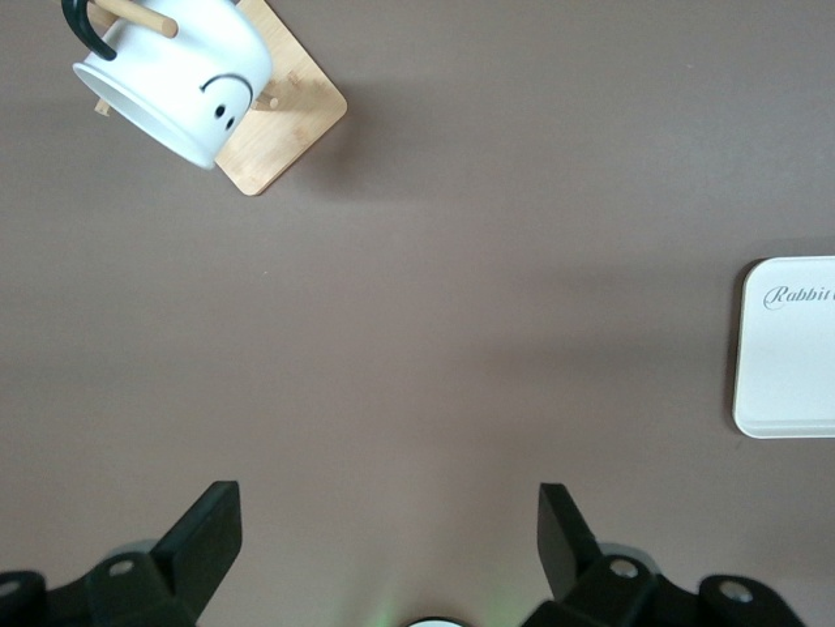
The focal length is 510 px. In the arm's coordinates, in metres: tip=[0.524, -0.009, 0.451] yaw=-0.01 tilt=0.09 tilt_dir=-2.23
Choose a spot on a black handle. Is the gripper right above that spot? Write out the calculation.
Black handle: at (80, 25)
Spot straight below the gripper: (434, 308)
Offset right in the picture ≈ -0.176 m
Offset up in the picture ≈ 0.204 m
Picture right, in the arm's axes = (cos(yaw), sin(yaw)) = (cos(-0.01), sin(-0.01)) = (1.000, -0.010)
Picture up, in the arm's axes = (-sin(yaw), cos(yaw)) = (0.010, 1.000)
Move = offset right × picture right + offset up × picture up = -0.176 × (1.000, -0.010) + 0.204 × (0.010, 1.000) = (-0.174, 0.206) m
New position = tip + move = (0.524, -0.009) + (-0.174, 0.206) = (0.350, 0.197) m
Length of the move = √((-0.174)² + 0.206²) = 0.270 m
Lined up (within 0.02 m)? 0.270 ≥ 0.02, so no
